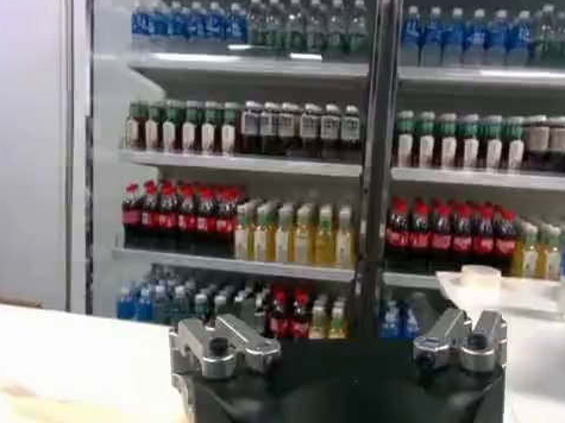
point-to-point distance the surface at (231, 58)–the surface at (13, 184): 1.6 m
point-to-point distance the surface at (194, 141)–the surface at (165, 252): 0.4 m
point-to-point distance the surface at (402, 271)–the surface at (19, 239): 2.1 m
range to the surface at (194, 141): 1.5 m
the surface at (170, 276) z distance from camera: 1.7 m
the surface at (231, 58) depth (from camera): 1.4 m
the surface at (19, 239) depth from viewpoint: 2.3 m
